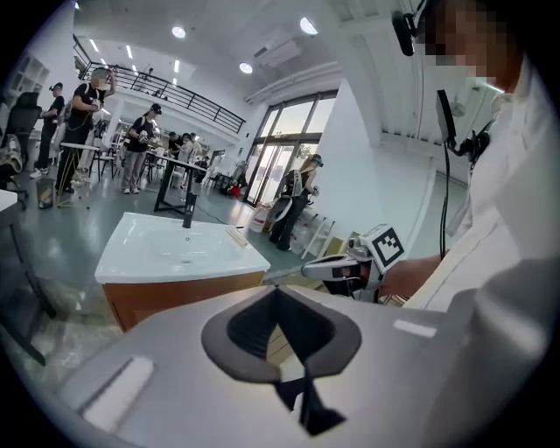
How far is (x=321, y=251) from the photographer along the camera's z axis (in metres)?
2.27

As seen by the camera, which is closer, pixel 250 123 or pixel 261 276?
pixel 261 276

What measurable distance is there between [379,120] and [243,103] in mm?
6145

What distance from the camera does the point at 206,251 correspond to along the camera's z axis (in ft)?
1.76

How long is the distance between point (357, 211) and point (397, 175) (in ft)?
3.07

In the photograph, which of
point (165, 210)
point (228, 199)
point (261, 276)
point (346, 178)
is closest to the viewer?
point (261, 276)

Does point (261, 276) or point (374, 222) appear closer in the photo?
point (261, 276)

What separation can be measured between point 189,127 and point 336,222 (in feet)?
21.09

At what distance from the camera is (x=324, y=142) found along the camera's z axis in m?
2.65

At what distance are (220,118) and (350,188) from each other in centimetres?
593.2

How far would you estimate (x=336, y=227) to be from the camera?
2346 millimetres

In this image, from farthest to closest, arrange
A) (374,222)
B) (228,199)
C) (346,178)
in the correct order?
(228,199) → (346,178) → (374,222)

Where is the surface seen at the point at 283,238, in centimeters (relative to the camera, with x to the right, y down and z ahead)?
(7.0, 24.2, 199.1)

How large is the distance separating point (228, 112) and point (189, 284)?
688.5 cm

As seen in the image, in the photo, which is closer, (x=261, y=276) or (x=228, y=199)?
(x=261, y=276)

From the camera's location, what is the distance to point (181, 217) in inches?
64.35

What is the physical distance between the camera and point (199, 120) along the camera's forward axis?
4041 millimetres

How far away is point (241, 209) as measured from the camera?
11.468ft

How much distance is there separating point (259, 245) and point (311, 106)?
4.54m

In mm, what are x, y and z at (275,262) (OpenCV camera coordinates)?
(-41, 500, 1625)

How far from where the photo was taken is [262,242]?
2.05 metres

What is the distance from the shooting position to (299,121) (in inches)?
143.50

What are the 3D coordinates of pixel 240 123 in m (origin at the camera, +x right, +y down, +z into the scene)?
(-1.787, -4.633, 5.221)
